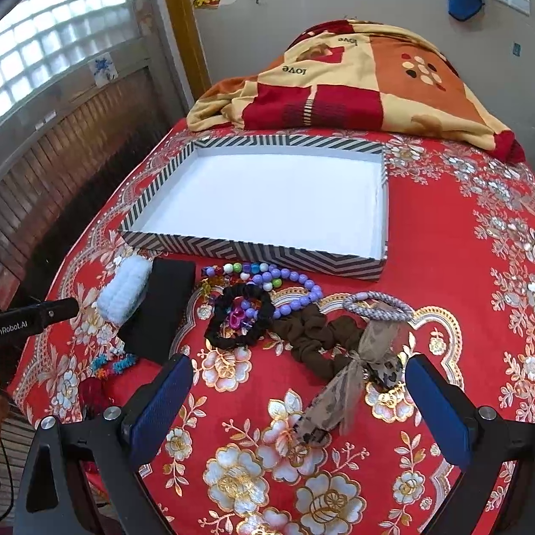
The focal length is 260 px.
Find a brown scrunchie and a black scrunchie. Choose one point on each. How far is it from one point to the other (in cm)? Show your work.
Brown scrunchie: at (305, 327), depth ≈ 21.5 cm
Black scrunchie: at (248, 290), depth ≈ 23.3 cm
Offset across the image ≈ 5.8 cm
Depth offset = 23.3 - 21.5 = 1.8 cm
Total distance = √(offset across the image² + depth offset²) = √(5.8² + 1.8²) = 6.1 cm
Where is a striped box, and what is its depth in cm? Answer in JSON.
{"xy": [310, 260], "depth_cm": 24.6}
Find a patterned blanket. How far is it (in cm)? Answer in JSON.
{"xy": [357, 75], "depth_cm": 41.9}
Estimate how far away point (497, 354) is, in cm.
19.7
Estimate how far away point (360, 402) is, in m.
0.20
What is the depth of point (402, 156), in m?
0.38
